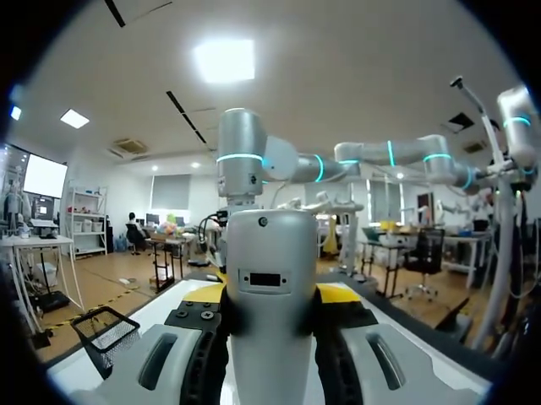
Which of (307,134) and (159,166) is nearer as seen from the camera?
(307,134)

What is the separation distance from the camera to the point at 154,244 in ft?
5.86

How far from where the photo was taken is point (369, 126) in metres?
2.59

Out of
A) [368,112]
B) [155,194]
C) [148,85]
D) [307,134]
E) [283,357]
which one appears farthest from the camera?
[155,194]

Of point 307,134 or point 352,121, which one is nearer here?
point 352,121

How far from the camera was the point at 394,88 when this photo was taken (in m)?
1.53

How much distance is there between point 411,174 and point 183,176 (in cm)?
664.7

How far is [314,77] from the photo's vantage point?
167.7 cm

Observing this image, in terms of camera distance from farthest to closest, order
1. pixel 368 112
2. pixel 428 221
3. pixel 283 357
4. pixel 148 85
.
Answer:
pixel 428 221, pixel 368 112, pixel 148 85, pixel 283 357

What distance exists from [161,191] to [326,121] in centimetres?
484.8

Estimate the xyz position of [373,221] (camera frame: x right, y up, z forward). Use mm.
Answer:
(2716, -354, 4417)

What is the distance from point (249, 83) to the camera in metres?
1.83

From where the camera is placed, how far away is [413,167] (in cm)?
374.7

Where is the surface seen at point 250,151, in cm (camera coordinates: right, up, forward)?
(-4.7, 11.3, 33.8)

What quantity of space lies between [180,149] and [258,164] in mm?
4187

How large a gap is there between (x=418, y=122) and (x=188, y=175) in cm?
572.8

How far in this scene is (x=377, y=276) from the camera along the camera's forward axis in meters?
2.51

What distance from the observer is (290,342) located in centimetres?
7.2

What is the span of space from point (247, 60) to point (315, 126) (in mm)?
1834

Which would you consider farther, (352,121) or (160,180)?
(160,180)

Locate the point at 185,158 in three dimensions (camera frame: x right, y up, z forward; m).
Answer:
(-2.211, 1.256, 3.934)

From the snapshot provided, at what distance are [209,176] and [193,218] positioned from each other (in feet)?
4.13

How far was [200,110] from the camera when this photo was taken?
7.539 feet
